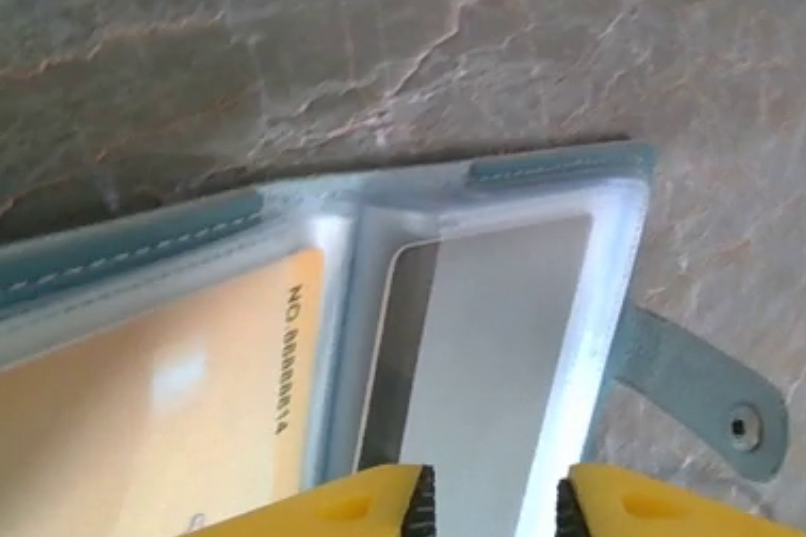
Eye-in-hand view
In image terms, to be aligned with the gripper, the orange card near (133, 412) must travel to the right.
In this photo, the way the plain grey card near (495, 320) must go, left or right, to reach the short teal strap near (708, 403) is right.
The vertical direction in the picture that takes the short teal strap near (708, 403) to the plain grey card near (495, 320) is up.
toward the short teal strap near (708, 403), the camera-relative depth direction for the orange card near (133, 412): farther
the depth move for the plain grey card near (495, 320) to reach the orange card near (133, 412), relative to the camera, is closer
